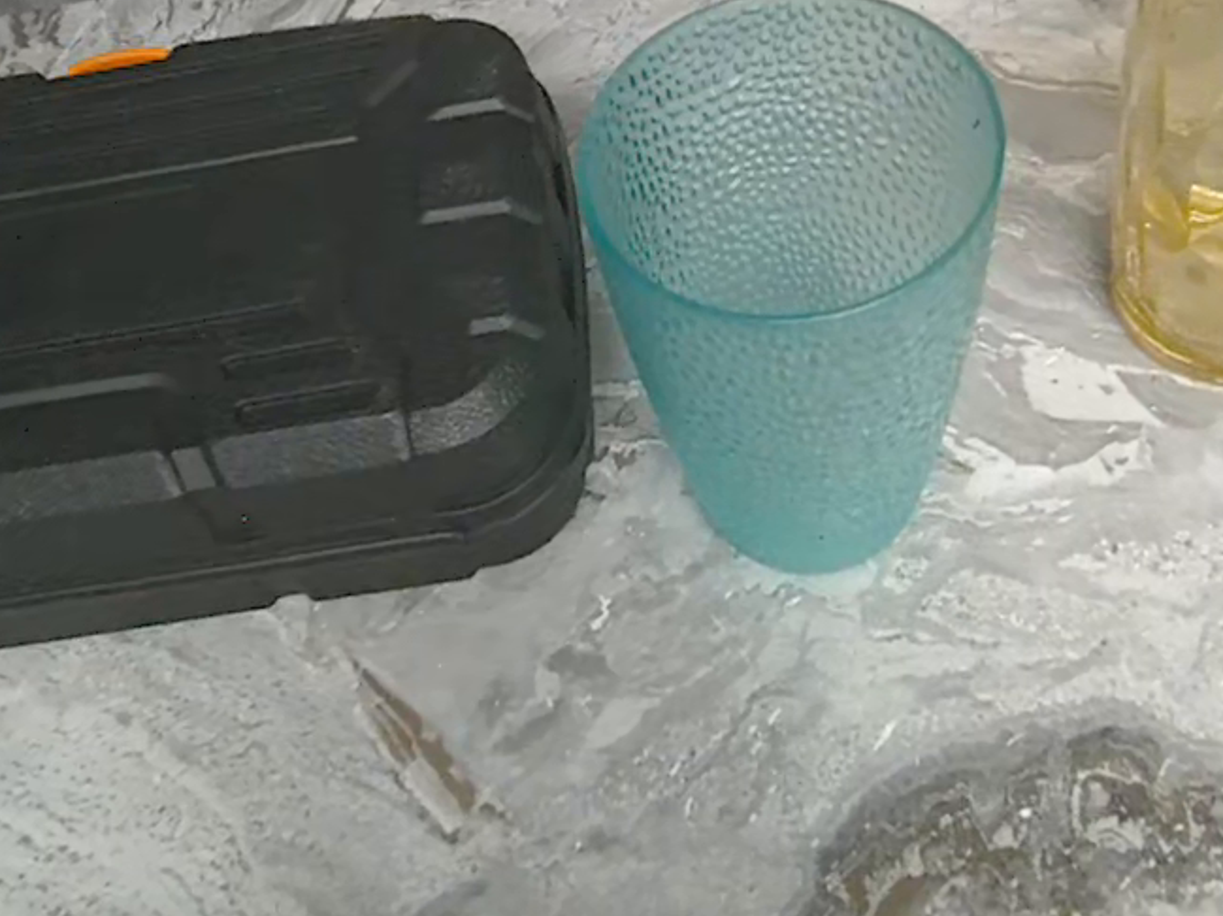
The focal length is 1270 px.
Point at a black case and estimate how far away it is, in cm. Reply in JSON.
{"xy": [53, 355], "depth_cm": 29.6}
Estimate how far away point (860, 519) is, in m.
0.28
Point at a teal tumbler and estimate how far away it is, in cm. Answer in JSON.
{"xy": [794, 134], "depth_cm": 26.9}
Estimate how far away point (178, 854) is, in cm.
29.5
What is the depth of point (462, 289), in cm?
28.8
